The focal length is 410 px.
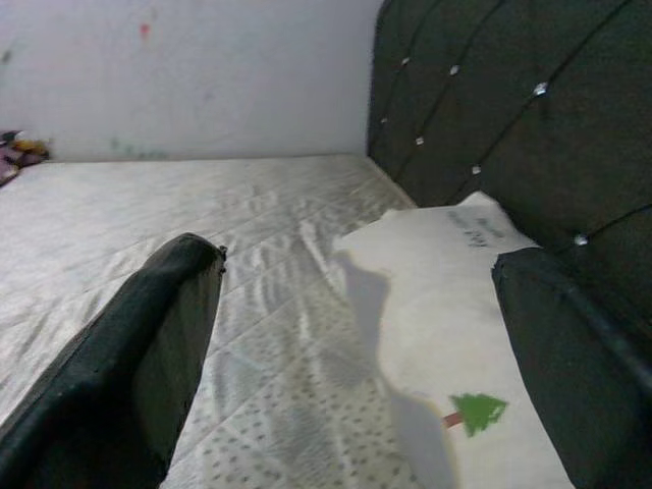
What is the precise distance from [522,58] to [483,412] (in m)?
0.579

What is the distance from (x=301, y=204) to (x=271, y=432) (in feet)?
2.247

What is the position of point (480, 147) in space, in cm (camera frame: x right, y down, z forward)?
(29.7, -18.5, 81.8)

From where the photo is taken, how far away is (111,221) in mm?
972

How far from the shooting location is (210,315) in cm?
9.5

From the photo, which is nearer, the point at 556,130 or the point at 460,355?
the point at 460,355

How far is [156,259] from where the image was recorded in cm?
8.2

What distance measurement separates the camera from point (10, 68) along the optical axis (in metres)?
1.203

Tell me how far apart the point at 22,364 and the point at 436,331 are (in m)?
0.565

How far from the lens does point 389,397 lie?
483 millimetres

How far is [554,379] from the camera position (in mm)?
80

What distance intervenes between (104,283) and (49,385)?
79.8 cm

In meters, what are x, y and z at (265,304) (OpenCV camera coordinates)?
(-0.112, 0.111, 0.726)

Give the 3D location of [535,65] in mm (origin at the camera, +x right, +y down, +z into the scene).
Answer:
(328, -280, 662)

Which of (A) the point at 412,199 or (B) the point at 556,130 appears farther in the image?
(A) the point at 412,199

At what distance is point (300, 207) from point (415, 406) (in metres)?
0.714

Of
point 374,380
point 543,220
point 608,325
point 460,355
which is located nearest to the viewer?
point 608,325

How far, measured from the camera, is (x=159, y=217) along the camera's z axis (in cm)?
99.8

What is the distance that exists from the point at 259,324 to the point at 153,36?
1017mm

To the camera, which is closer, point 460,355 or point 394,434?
point 460,355

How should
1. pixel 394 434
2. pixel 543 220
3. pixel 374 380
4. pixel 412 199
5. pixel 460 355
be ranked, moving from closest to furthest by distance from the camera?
pixel 460 355 < pixel 394 434 < pixel 374 380 < pixel 543 220 < pixel 412 199

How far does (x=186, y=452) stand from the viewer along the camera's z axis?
1.547 ft

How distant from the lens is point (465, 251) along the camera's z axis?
22.46 inches
